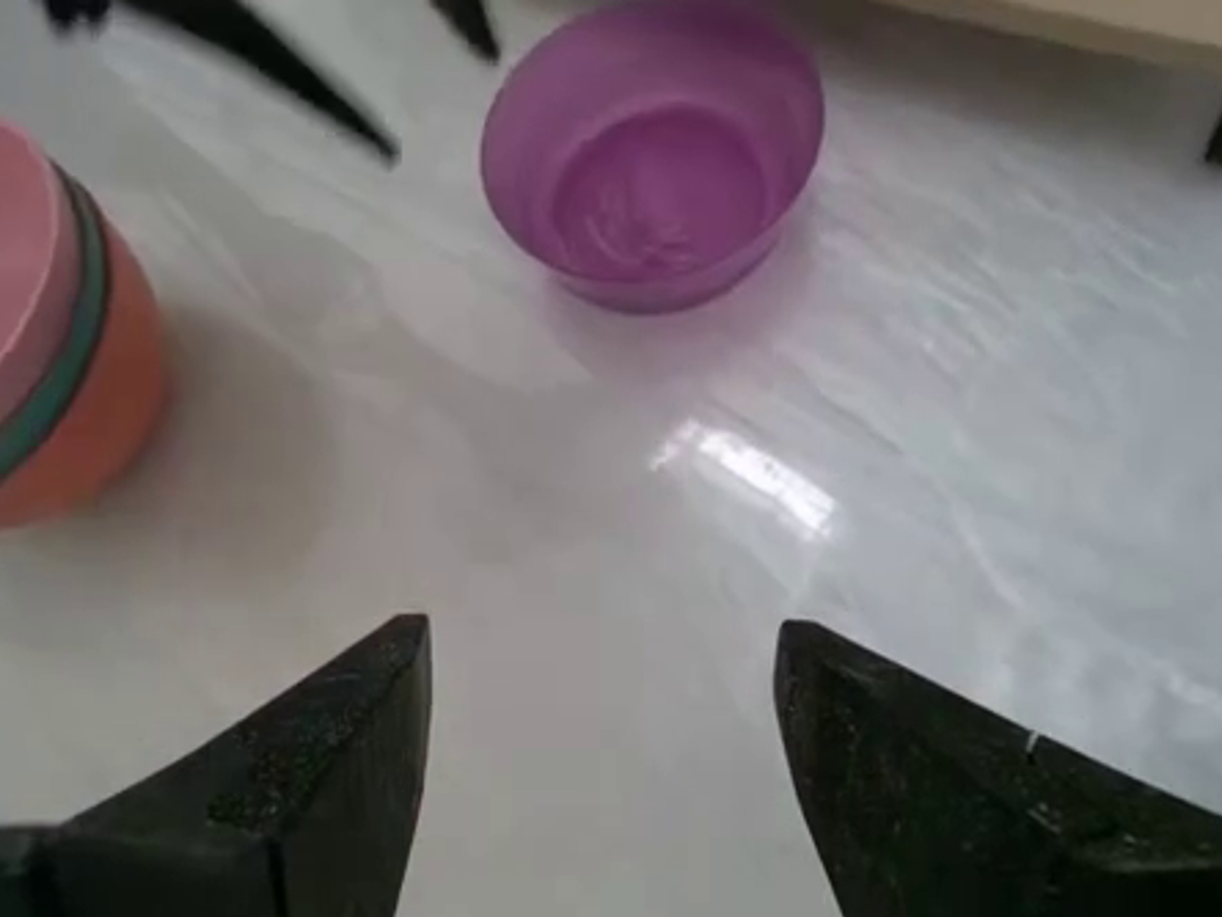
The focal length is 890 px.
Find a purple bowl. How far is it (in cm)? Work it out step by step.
Position in the image: (656, 119)
Edges: (512, 72), (783, 214)
Span in the image = sqrt((783 - 512)^2 + (214 - 72)^2) = 306 px
Physical span ≈ 11.2 cm
Distance from the camera = focal length * physical span / span in the image = 890 * 11.2 / 306 = 32.6 cm
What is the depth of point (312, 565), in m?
0.343
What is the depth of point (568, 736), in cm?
30.0
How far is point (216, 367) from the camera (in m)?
0.380
